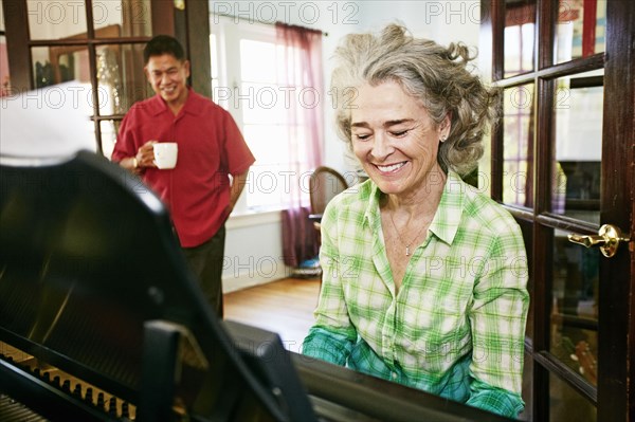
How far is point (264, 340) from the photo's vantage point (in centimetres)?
37

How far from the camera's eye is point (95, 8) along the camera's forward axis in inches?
94.3

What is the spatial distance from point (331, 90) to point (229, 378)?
1.05 m

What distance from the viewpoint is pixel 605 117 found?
119 centimetres

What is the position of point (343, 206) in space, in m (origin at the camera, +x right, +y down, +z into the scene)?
(0.06, -0.01, 1.26)

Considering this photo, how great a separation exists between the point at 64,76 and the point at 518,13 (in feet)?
6.12

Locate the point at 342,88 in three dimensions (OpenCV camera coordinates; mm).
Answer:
(53, -264, 1230)

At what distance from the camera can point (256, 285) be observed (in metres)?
4.75

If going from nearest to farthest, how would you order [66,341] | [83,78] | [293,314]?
[66,341] < [83,78] < [293,314]

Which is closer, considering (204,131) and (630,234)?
(630,234)

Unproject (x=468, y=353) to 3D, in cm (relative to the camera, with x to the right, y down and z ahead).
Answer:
(29, 27, 110)

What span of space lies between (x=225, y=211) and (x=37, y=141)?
2.30 metres

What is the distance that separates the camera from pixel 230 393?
33 centimetres

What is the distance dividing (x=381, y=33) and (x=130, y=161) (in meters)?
1.59

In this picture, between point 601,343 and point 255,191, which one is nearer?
point 601,343

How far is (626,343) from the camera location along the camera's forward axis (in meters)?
1.17

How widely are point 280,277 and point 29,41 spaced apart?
119 inches

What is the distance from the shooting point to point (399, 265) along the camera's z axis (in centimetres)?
116

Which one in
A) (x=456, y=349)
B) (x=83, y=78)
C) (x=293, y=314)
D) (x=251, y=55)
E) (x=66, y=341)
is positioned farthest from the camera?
(x=251, y=55)

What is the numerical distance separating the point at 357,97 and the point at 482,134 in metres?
0.32

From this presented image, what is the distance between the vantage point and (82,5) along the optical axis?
7.87 feet

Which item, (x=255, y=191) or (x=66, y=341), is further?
(x=255, y=191)

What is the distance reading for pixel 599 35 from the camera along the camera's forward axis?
2379mm
